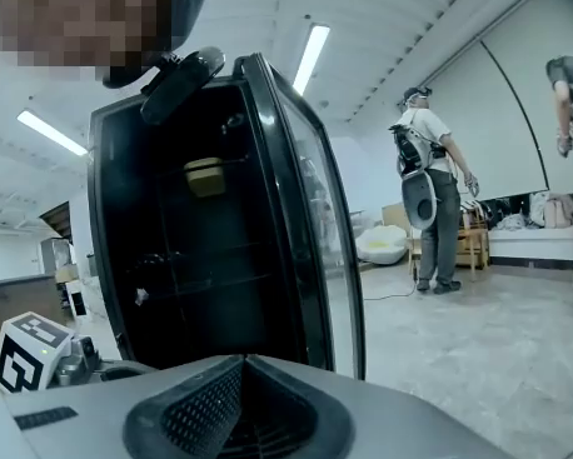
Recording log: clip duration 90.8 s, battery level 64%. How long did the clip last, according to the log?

The clip lasted 90.8 s.

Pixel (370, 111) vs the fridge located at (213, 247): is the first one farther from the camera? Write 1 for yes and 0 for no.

1

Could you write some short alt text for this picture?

A wide-angle view of an open black glass-door cabinet, with a person wearing a backpack device standing in a bright room.

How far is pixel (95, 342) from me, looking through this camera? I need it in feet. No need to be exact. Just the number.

4

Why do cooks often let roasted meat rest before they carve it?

Resting lets the juices settle back through the meat, so less runs out when it is cut.

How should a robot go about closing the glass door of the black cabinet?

Push the door's frame slowly and evenly rather than pressing on the glass, and check that nothing is in the way.

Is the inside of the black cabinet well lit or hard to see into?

Very dark and hard to see into.

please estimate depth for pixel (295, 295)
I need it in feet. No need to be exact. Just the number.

1

